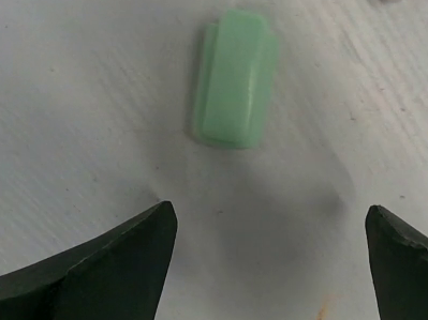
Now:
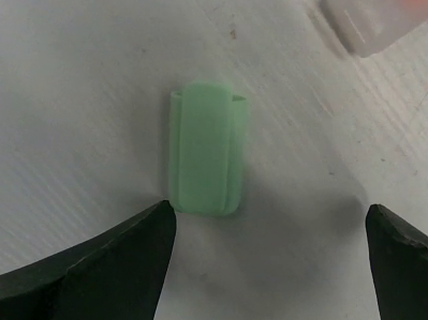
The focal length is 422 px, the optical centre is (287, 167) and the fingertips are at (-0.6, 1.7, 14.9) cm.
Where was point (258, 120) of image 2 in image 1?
[287, 60]
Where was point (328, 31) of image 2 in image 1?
out of view
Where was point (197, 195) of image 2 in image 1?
[222, 122]
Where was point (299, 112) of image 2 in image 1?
[327, 55]
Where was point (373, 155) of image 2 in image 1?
[394, 104]
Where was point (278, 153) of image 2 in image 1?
[303, 94]
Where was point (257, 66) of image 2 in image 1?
[291, 6]
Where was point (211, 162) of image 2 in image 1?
[239, 92]
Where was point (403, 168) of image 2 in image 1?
[422, 120]
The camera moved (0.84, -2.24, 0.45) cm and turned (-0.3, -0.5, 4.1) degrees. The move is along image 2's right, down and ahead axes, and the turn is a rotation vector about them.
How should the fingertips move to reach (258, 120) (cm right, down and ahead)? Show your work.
Match in image 1: (287, 60)
Lens distortion: small
With the camera's turn undone = (287, 60) rotated by (0.3, 0.5, -4.1) degrees = (283, 58)
Parallax in y = 58 − 120 = -62 px
Pixels from centre = 58 − 167 = -109 px
Depth = (focal length × move down − pixels from centre × move ahead) / parallax = (422 × (-2.24) − (-109) × 0.45) / (-62) = (-945.28 − (-49.05)) / (-62) = -896.23 / (-62) = 14.5 cm
Right of the camera = (x − centre x) × depth / focal length = (258 − 287) × 14.5 / 422 = -1.0 cm
Down from the camera = (y − centre y) × depth / focal length = (120 − 167) × 14.5 / 422 = -1.6 cm
From the fingertips = (right, down, depth) − fingertips = (-1.0, -1.6, 14.5) − (-0.6, 1.7, 14.9) = (-0.4, -3.3, -0.4) cm
Is that point where the fingertips would close? no
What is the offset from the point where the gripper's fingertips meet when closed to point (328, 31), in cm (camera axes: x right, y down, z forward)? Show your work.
Match in image 1: out of view, so can't triangulate
Depth ≈ 13.4 cm
Right of the camera = (x − centre x) × depth / focal length = (328 − 287) × 13.4 / 422 = 1.3 cm
Down from the camera = (y − centre y) × depth / focal length = (31 − 167) × 13.4 / 422 = -4.3 cm
From the fingertips = (right, down, depth) − fingertips = (1.3, -4.3, 13.4) − (-0.6, 1.7, 14.9) = (1.9, -6.0, -1.5) cm
Is that point where the fingertips would close? no
